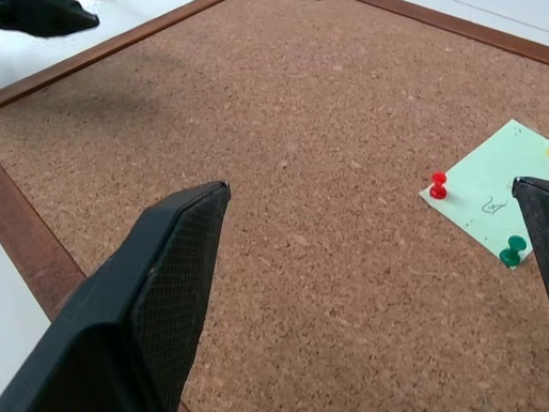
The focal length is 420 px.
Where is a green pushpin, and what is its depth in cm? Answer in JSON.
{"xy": [510, 256], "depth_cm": 16.4}
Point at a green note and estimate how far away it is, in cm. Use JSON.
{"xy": [479, 203], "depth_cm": 18.6}
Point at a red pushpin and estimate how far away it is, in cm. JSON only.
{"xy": [438, 192], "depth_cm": 18.9}
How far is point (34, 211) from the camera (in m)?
0.200
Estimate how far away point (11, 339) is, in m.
0.163
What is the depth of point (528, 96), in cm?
23.7
